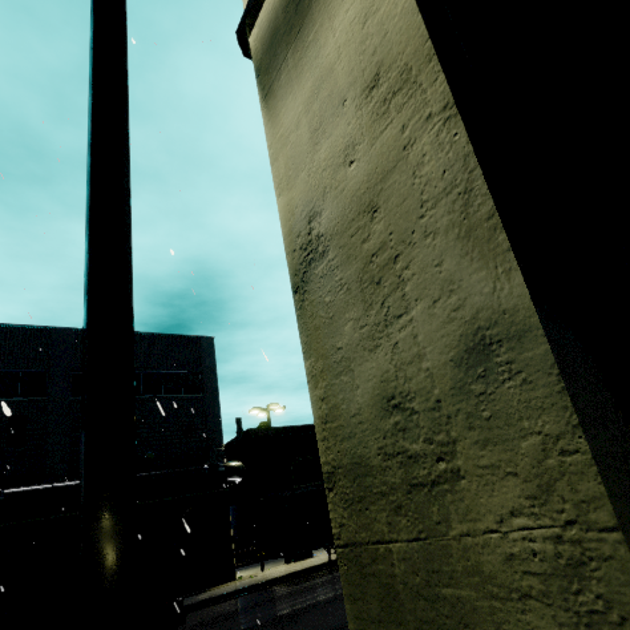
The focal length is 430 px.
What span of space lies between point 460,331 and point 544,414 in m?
0.27

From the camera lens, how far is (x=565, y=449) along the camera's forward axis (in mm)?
738

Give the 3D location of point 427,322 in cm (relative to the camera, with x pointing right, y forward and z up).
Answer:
(29, 108, -2)

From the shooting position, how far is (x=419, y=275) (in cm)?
112

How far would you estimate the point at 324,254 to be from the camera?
1534 millimetres

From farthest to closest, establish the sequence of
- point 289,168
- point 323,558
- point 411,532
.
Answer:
point 323,558
point 289,168
point 411,532

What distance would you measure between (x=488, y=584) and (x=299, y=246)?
1273 mm

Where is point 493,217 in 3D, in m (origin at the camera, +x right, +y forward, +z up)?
(0.40, 0.93, 0.22)

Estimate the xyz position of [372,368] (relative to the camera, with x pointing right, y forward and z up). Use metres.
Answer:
(0.18, 1.25, -0.16)

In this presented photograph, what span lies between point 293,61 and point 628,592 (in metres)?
2.06

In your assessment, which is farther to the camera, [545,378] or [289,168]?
[289,168]

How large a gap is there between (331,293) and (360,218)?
27cm

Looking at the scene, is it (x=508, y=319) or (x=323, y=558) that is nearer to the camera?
(x=508, y=319)

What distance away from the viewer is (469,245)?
98 centimetres

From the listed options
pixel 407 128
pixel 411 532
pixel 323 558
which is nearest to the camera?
pixel 411 532

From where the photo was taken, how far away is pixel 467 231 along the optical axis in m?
0.99

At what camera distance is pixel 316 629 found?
1071cm

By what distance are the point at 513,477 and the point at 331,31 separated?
64.1 inches

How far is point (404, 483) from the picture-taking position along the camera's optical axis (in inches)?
42.8

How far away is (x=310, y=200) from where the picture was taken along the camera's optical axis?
1659mm

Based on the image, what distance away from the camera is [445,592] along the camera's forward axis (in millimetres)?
936

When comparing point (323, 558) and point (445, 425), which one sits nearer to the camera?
point (445, 425)

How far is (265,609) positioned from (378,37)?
1786 cm
